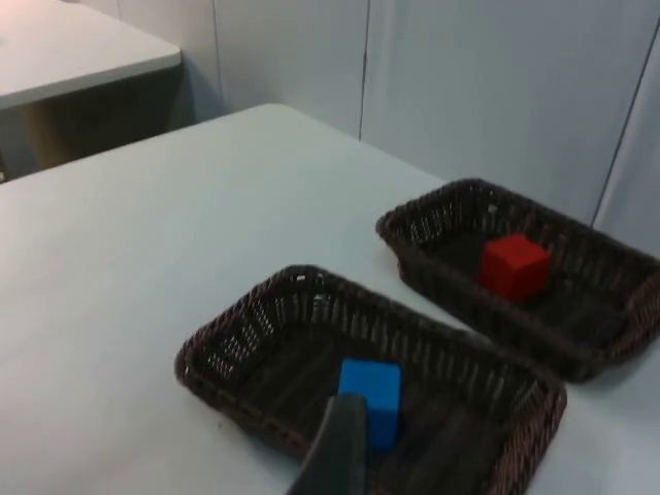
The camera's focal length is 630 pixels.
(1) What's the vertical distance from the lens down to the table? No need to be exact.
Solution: 45 cm
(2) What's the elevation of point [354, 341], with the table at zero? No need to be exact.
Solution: 2 cm
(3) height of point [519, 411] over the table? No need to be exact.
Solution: 4 cm
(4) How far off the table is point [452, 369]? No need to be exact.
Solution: 4 cm
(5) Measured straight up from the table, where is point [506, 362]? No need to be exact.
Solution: 6 cm
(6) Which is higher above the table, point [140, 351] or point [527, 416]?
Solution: point [527, 416]
